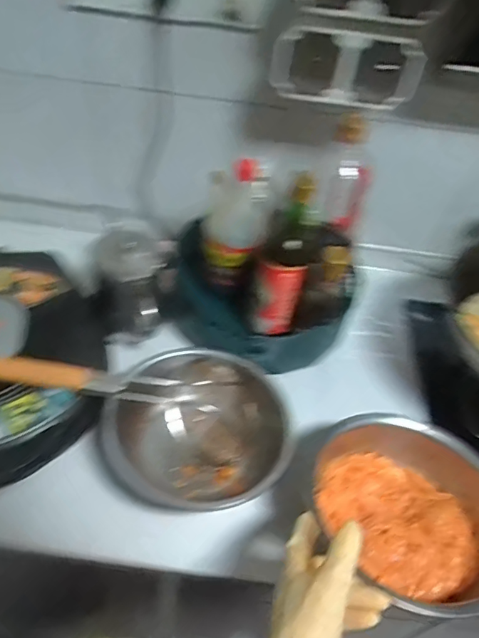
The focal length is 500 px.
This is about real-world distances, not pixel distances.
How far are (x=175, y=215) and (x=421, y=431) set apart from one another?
51.8 cm

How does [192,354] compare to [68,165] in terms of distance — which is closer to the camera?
[192,354]

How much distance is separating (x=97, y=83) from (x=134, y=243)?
26.1cm

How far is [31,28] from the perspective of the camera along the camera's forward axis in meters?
0.73

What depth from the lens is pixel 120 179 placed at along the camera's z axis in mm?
833

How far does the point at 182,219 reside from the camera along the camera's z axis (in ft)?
2.82

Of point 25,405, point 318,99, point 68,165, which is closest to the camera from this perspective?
point 25,405

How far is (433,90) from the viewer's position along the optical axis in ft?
2.36

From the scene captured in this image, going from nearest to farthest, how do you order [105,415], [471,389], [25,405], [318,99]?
[25,405], [105,415], [318,99], [471,389]

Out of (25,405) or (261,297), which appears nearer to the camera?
(25,405)

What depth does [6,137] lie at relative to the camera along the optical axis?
2.698ft

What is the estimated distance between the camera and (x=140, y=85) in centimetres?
74.5

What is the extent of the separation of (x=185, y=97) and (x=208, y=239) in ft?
0.65

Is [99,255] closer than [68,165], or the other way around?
[99,255]

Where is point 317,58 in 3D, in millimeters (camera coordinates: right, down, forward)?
(92, -314, 638)

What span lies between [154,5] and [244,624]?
1.15m

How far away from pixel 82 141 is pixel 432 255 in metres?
0.64

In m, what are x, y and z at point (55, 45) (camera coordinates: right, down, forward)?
(-0.266, -0.393, 0.735)

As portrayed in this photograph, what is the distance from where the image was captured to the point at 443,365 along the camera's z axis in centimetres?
77.8

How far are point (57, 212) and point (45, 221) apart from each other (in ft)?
0.08

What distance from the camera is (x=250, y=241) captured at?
735 mm

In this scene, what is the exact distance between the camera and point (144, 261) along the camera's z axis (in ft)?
2.27

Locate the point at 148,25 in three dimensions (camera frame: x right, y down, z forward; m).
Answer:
(-0.122, -0.387, 0.686)
